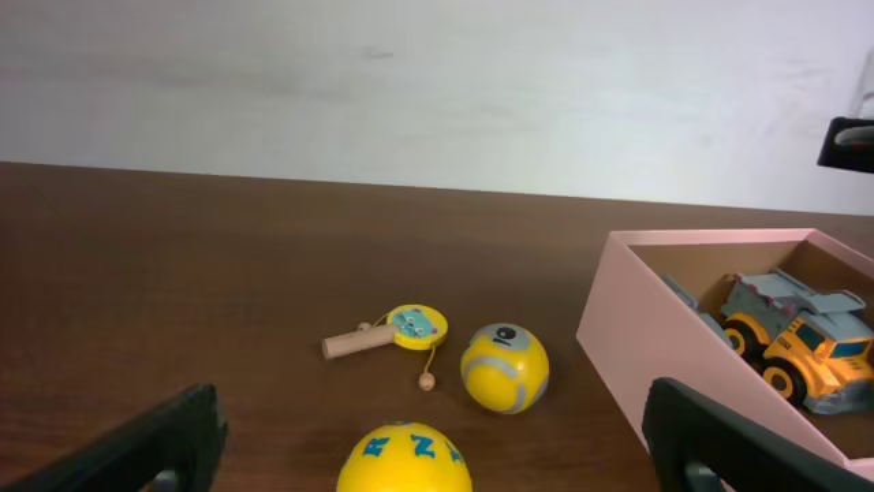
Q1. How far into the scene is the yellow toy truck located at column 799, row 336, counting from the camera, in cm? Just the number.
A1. 30.3

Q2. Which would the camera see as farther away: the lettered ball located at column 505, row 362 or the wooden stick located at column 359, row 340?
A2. wooden stick

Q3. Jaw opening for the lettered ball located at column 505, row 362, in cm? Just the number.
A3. 5.5

